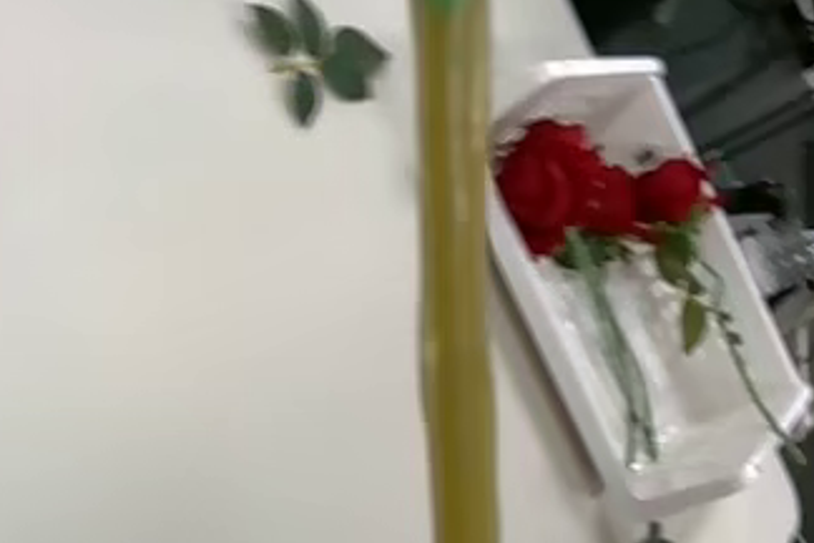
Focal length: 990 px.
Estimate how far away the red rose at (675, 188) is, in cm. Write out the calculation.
Actual span ≈ 5.9 cm
Endpoints: (675, 159), (675, 224)
Span in pixels = 224 - 159 = 65 px
Distance from the camera = focal length · actual span / span in pixels = 990 · 5.9 / 65 = 89.9 cm
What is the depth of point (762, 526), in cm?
106.2
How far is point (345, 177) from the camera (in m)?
0.716
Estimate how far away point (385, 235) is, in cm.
72.9
